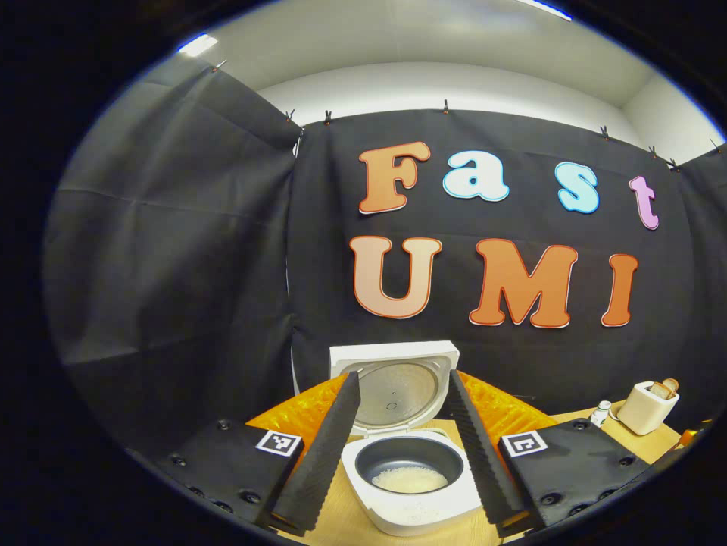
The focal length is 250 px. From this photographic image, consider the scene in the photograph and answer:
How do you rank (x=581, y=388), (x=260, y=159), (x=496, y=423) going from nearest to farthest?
(x=496, y=423)
(x=581, y=388)
(x=260, y=159)

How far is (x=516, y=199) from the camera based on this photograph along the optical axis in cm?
66.3

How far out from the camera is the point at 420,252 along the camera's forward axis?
0.80m

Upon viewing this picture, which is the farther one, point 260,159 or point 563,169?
point 260,159

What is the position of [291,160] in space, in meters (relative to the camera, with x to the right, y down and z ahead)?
(-0.355, -0.584, 0.982)

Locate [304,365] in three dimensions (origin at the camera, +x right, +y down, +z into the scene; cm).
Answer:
(-26.7, 44.6, 96.2)

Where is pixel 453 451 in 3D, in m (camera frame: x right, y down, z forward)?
(0.152, 0.387, 0.316)

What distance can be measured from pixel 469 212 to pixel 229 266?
81.7 centimetres

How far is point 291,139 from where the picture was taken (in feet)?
3.17

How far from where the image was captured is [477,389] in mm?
108

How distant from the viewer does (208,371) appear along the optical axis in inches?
22.92

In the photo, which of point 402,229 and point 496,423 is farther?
point 402,229

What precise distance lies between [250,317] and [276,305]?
0.15 m

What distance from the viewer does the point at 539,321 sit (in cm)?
59.8

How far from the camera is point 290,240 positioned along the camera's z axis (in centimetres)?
98.7

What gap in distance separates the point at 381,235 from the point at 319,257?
0.28 m

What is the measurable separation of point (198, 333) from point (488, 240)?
95.2cm

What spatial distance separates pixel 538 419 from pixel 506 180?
869mm

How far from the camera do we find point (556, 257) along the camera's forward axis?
0.58 m

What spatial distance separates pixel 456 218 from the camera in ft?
2.47

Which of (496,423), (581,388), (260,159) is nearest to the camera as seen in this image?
(496,423)

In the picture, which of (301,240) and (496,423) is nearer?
(496,423)

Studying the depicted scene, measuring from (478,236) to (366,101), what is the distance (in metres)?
0.97
